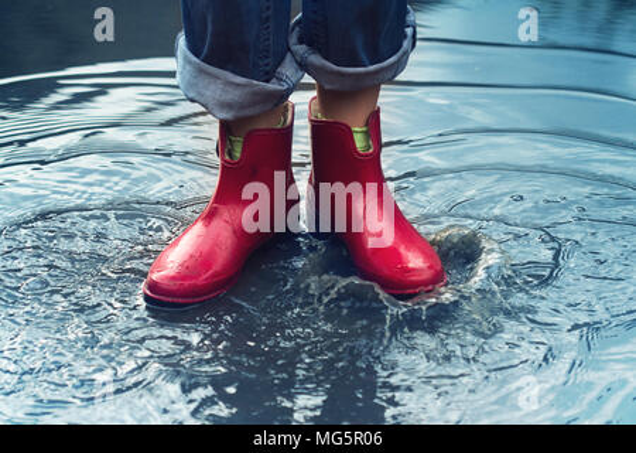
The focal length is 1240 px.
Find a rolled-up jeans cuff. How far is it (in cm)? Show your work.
Pixel: (352, 72)
Edges: (298, 64), (407, 58)
Size in the image = sqrt((407 - 298)**2 + (64 - 58)**2) = 109 px
Actual size ~ 12.7 cm
Distance = focal length * actual size / size in the image = 1240 * 12.7 / 109 = 144.5 cm
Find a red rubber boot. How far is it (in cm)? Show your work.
Pixel: (225, 222)
Edges: (168, 306), (293, 106)
Size in the image = sqrt((293 - 168)**2 + (306 - 106)**2) = 236 px
Actual size ~ 28.3 cm
Distance = focal length * actual size / size in the image = 1240 * 28.3 / 236 = 148.7 cm
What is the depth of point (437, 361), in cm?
133.0
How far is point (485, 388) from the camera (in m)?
1.293
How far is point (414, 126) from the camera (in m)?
2.026
